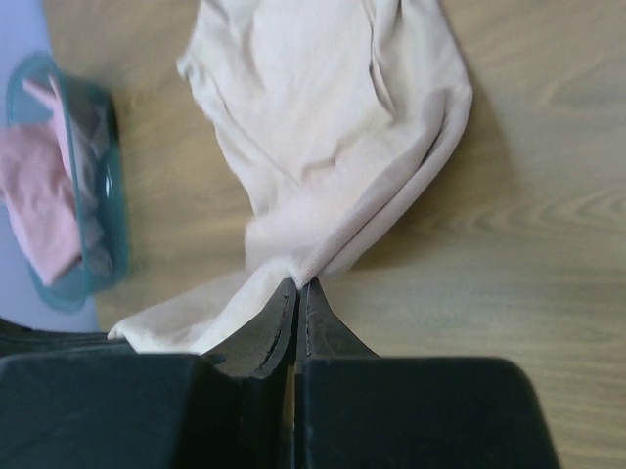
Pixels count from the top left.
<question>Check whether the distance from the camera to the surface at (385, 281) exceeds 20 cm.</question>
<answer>yes</answer>
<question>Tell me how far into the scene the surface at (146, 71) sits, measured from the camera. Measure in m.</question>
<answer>0.49</answer>
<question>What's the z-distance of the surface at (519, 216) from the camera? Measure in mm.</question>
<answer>243</answer>
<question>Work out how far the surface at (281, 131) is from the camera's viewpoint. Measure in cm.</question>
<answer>35</answer>
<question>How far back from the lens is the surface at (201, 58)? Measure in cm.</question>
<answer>40</answer>
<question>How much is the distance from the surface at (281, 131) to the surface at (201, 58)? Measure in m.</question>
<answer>0.14</answer>
